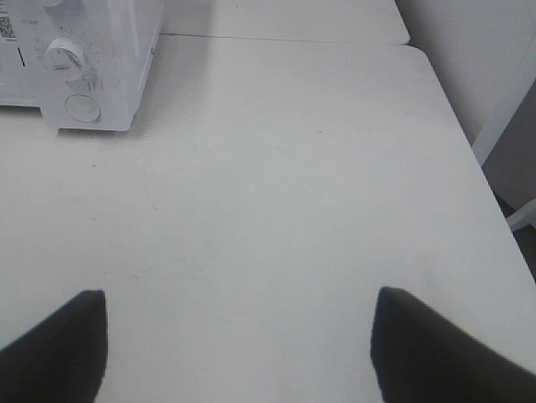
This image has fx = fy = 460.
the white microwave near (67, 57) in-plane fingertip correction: 15 cm left, then 4 cm up
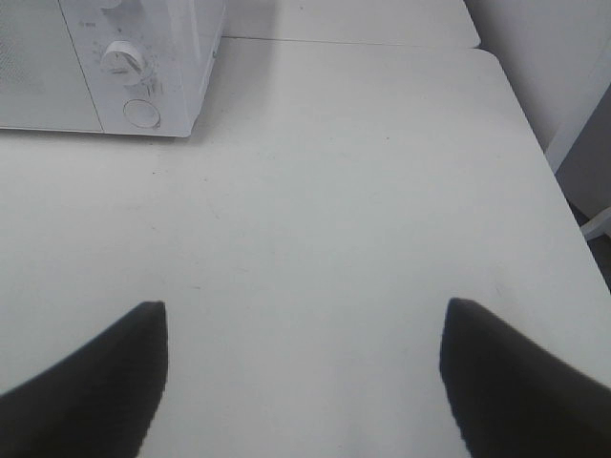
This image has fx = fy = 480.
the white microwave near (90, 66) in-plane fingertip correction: 20 cm left, then 4 cm up
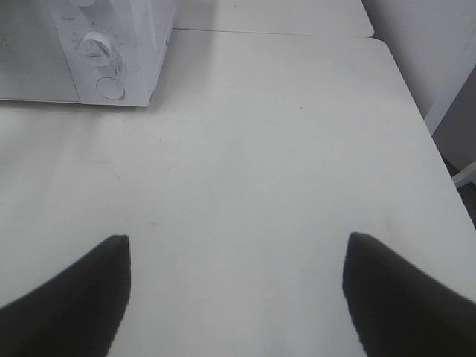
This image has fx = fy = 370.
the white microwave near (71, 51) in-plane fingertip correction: 19 cm left, then 4 cm up
